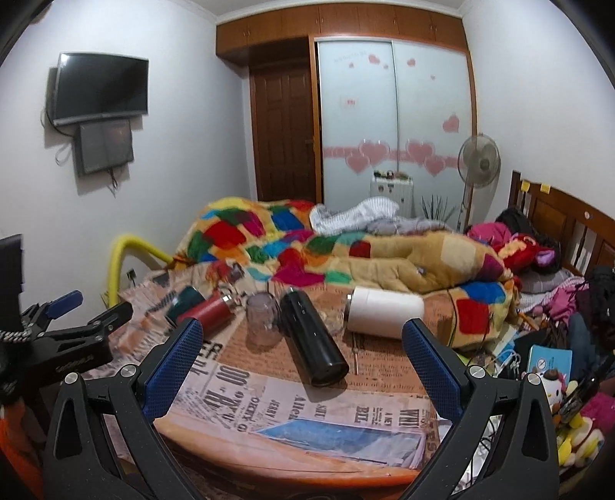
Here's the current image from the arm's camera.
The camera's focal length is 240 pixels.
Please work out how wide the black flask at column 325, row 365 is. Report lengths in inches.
Just about 2.2 in.

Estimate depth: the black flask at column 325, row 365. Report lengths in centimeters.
The camera is 30.6 cm from the black flask at column 325, row 365.

